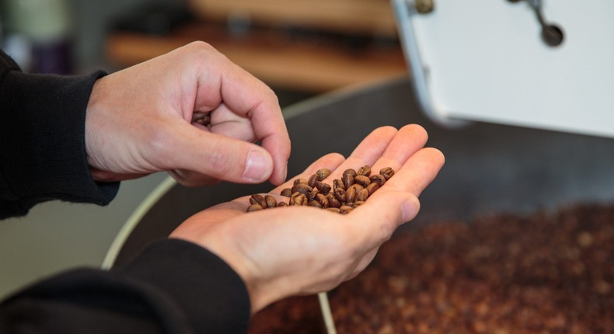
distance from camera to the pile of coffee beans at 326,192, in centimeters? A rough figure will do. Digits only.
64

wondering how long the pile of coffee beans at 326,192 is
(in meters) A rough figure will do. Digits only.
0.09

